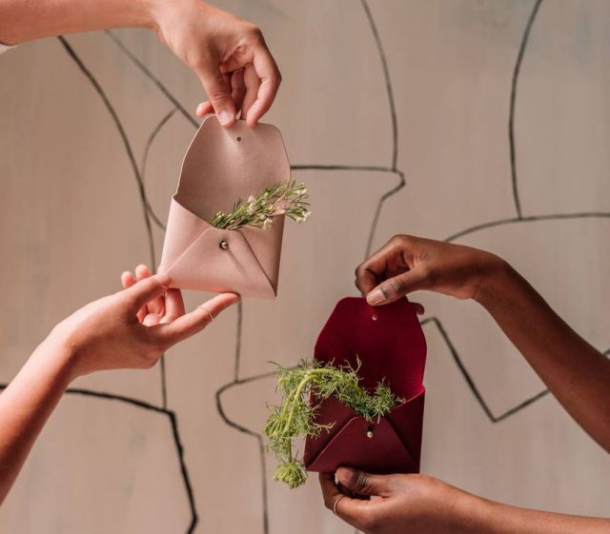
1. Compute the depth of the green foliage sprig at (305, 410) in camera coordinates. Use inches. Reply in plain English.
About 33.7 inches from the camera.
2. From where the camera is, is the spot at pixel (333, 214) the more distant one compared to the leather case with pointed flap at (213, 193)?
yep
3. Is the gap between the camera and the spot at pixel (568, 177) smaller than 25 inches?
nope
